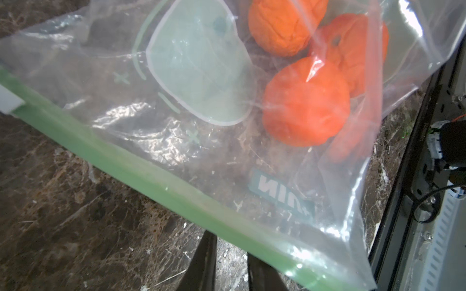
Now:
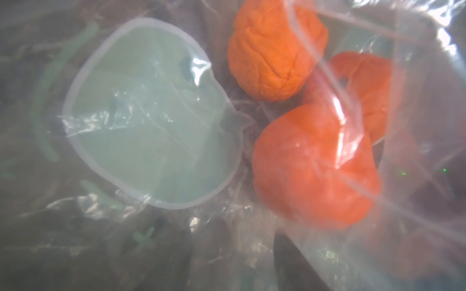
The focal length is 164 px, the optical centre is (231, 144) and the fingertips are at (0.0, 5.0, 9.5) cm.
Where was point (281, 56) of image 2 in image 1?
[284, 24]
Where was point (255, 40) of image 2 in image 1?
[265, 12]
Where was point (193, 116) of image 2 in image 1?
[220, 64]
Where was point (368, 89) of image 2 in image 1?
[354, 44]
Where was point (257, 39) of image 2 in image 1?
[267, 11]
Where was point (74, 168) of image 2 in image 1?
[154, 85]
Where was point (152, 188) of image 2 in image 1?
[196, 107]
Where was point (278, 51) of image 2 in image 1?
[282, 20]
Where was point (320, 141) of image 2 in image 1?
[304, 73]
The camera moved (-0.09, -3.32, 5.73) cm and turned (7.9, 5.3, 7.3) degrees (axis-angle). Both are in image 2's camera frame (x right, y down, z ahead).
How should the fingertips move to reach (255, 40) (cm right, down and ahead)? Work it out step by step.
In image 1: (265, 12)
Lens distortion: small, but non-square pixels can throw off triangulation
Estimated depth ≈ 10.9 cm
Right of the camera ≈ 1.7 cm
Down from the camera ≈ -6.5 cm
From the fingertips = (right, down, depth) − fingertips = (1.7, -6.5, 10.9) − (0.0, 5.0, 9.5) = (1.7, -11.5, 1.4) cm
Between the fingers? no
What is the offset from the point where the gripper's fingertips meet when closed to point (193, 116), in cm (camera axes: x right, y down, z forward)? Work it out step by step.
In image 1: (220, 64)
Lens distortion: small, but non-square pixels can throw off triangulation
Estimated depth ≈ 12.7 cm
Right of the camera = (x − centre x) × depth / focal length = (193 − 231) × 12.7 / 164 = -2.9 cm
Down from the camera = (y − centre y) × depth / focal length = (116 − 144) × 12.7 / 164 = -2.2 cm
From the fingertips = (right, down, depth) − fingertips = (-2.9, -2.2, 12.7) − (0.0, 5.0, 9.5) = (-2.9, -7.2, 3.2) cm
Between the fingers? no
